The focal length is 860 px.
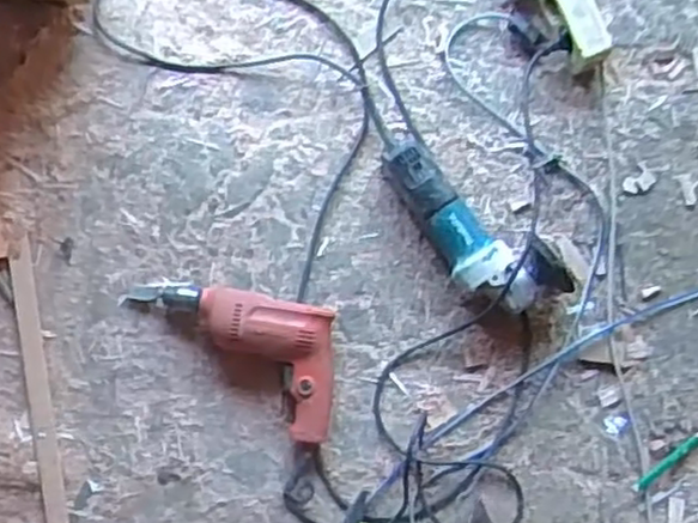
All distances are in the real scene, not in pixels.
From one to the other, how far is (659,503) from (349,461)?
38.8 centimetres

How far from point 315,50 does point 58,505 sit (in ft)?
2.154

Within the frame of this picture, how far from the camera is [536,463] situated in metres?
1.053

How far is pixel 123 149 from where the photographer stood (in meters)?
1.087

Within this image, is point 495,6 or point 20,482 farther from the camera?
point 495,6

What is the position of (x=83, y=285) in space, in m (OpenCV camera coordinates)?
(-0.333, 0.031, 1.058)

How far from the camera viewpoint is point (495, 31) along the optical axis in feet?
3.690

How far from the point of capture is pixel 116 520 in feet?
3.357

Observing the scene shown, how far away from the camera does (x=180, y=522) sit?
102.8 centimetres

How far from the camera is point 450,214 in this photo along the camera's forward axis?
1.031 meters

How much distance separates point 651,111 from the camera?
1117 mm

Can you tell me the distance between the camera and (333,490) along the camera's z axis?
41.10 inches

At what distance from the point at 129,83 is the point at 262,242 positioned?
26.1cm

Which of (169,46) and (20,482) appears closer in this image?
(20,482)

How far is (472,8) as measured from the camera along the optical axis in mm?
1131

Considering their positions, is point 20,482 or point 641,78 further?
point 641,78

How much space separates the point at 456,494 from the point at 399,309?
241 millimetres

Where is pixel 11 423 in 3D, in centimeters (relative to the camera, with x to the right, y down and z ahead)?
(-42.0, 20.1, 102.6)

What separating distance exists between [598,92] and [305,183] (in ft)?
1.256

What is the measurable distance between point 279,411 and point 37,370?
0.306 meters

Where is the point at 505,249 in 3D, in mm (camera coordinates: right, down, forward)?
(185, -11, 1037)
